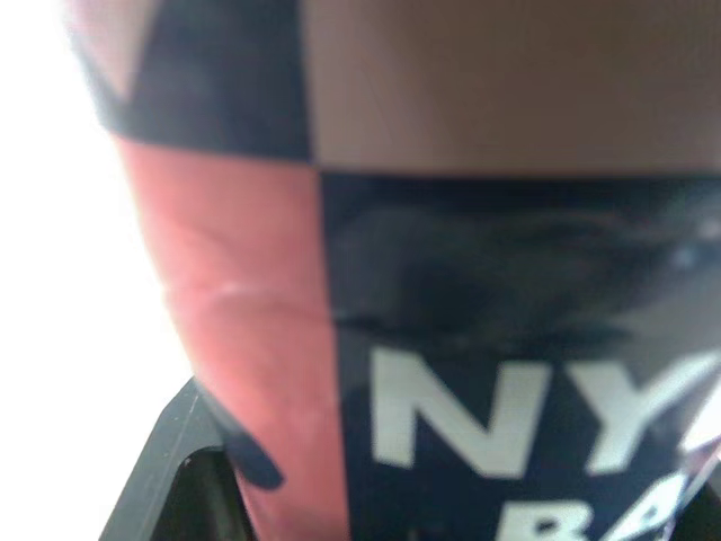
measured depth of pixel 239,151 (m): 0.043
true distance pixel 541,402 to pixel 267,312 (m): 0.033
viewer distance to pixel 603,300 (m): 0.044
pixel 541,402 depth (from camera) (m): 0.050
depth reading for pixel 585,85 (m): 0.038
